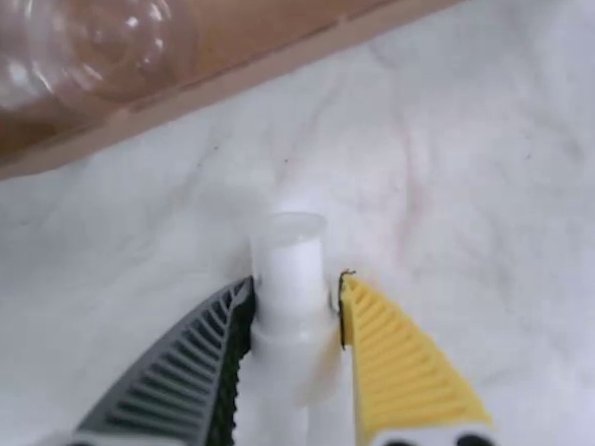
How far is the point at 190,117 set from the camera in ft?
0.451

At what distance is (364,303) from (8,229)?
0.105 m

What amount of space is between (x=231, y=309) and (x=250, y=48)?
7.6 cm

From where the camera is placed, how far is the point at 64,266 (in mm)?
139

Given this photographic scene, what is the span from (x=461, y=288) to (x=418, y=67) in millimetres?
71

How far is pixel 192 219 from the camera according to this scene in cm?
14.0

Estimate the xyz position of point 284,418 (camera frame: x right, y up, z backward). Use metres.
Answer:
(-0.004, -0.061, -0.144)

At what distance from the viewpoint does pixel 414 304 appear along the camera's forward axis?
14.8cm

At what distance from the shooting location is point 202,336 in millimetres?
108

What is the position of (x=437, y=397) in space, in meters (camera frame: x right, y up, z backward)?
(0.026, -0.033, -0.086)

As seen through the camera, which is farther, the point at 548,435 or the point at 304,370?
the point at 548,435

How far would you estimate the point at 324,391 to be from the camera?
12.3cm

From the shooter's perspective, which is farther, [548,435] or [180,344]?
[548,435]

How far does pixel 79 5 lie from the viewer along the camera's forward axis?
0.130m

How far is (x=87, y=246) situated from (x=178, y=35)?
2.65 inches

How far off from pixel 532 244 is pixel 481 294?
2.3 centimetres

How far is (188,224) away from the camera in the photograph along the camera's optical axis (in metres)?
0.140

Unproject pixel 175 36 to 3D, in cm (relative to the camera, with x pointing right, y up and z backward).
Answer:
(-3.5, 5.3, -13.2)

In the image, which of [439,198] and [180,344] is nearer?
[180,344]

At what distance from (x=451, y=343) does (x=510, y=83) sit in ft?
0.280

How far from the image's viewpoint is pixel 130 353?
0.471 feet
